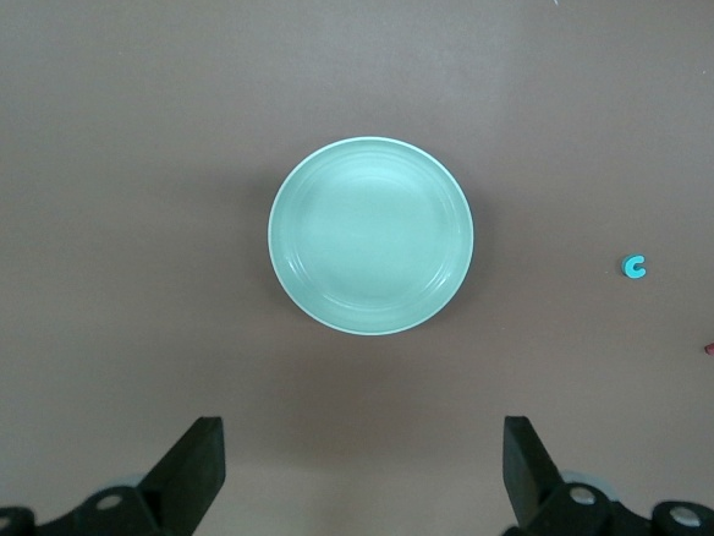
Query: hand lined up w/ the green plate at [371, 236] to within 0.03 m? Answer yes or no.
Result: no
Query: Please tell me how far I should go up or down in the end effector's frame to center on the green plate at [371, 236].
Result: 0.046 m up
